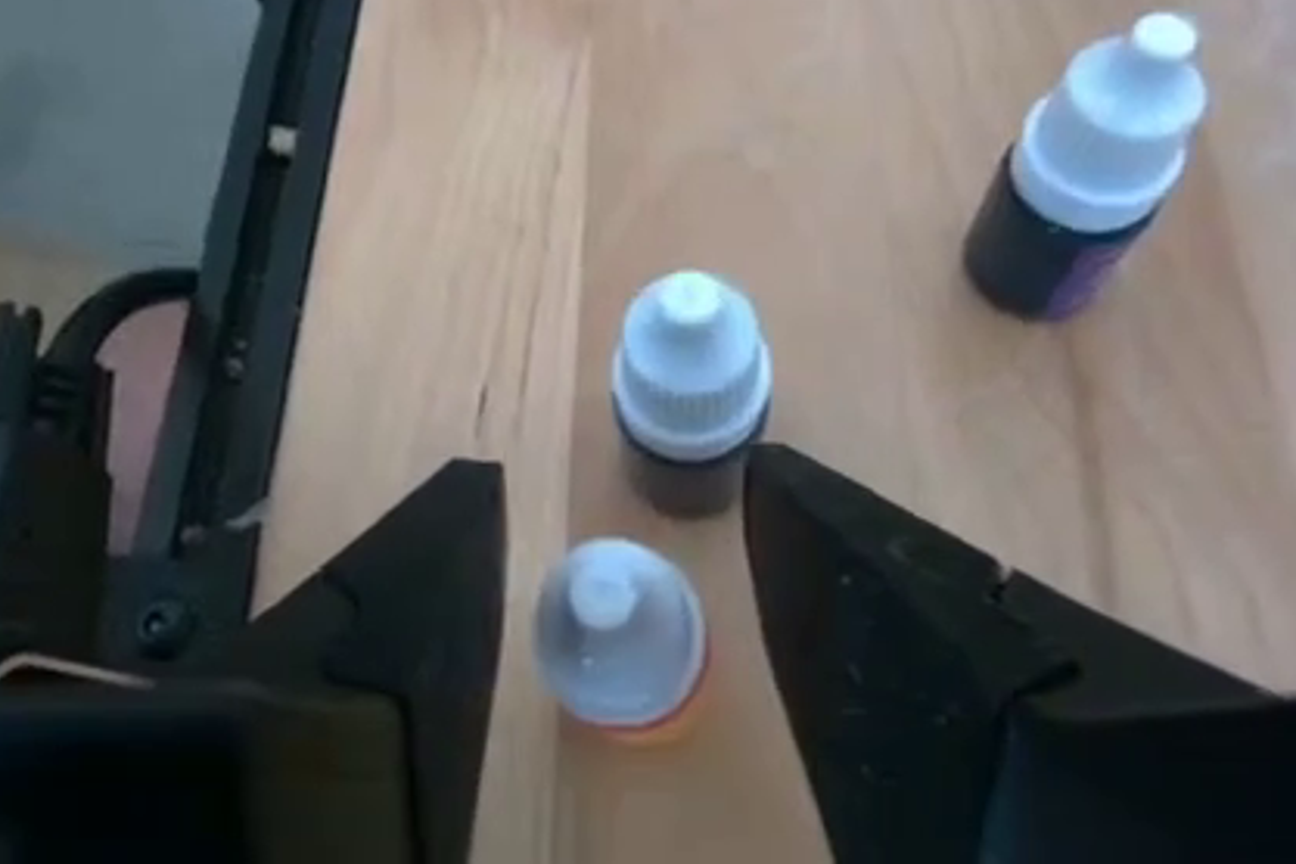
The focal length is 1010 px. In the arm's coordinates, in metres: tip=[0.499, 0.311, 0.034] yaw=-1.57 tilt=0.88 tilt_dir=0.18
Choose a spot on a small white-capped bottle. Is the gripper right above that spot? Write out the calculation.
Small white-capped bottle: at (620, 620)
Going straight down, the gripper lands at: (654, 549)
Offset right in the picture ~ 0.000 m
Offset up in the picture ~ -0.017 m
Picture right, in the arm's axes = (cos(yaw), sin(yaw)) = (cos(-1.57), sin(-1.57)) = (0.001, -1.000)
Picture up, in the arm's axes = (-sin(yaw), cos(yaw)) = (1.000, 0.001)
Move = offset right * picture right + offset up * picture up = 0.000 * (0.001, -1.000) + (-0.017) * (1.000, 0.001) = (-0.017, 0.000) m
Goal = tip + move = (0.499, 0.311) + (-0.017, 0.000) = (0.482, 0.311) m
Length of the move = sqrt((-0.017)**2 + 0.000**2) = 0.017 m
Lined up (within 0.02 m)? 0.017 < 0.02, so yes
